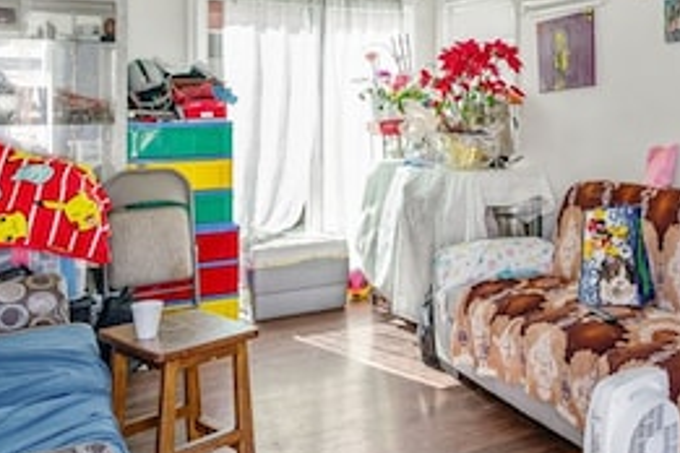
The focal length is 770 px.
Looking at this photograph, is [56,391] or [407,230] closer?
[56,391]

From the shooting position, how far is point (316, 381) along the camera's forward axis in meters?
3.77

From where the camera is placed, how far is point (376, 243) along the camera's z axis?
483 centimetres

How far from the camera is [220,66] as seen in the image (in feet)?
15.9

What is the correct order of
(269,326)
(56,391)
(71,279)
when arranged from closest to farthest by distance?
(56,391) < (71,279) < (269,326)

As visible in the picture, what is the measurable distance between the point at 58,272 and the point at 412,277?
164 centimetres

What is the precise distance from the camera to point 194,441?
2.99m

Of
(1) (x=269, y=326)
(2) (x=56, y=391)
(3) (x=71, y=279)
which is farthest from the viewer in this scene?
(1) (x=269, y=326)

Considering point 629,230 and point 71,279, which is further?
point 71,279

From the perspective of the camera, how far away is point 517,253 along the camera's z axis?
352 centimetres

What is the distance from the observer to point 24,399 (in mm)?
2444

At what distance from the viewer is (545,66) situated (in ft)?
13.5

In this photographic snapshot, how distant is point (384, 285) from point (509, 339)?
68.4 inches

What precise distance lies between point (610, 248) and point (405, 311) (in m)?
1.55

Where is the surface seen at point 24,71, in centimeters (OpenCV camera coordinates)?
(-146, -78, 414)

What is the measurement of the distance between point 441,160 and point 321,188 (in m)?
1.06

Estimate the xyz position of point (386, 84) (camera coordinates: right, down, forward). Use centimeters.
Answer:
(33, -94, 509)

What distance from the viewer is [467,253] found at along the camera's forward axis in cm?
353

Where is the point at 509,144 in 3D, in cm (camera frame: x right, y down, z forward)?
(101, -48, 445)

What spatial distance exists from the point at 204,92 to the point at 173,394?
2.22 metres

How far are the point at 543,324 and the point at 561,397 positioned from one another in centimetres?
29

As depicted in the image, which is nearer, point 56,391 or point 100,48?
point 56,391

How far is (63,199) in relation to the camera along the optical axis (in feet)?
11.6
